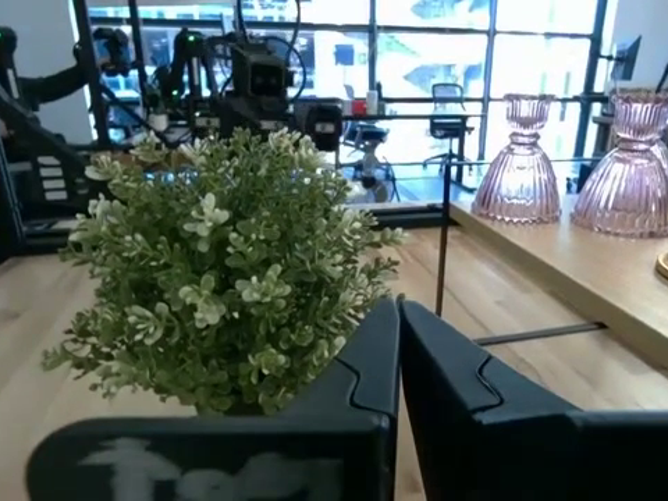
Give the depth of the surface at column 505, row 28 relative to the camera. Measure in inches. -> ~187.1 inches
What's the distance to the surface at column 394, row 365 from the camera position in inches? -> ~2.8 inches
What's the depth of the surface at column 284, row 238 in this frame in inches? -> ~8.5 inches
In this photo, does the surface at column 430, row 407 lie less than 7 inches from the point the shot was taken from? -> yes
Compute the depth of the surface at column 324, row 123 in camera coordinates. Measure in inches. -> ~22.4 inches
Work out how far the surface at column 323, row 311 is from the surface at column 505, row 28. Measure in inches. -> ~216.5 inches
